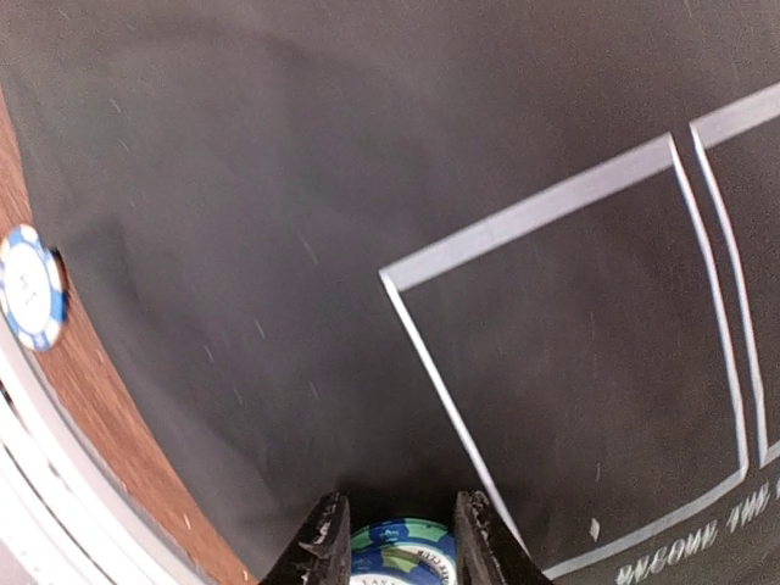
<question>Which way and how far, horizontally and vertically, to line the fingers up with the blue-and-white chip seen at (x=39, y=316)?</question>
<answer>The move is 11.5 centimetres left and 4.0 centimetres up.</answer>
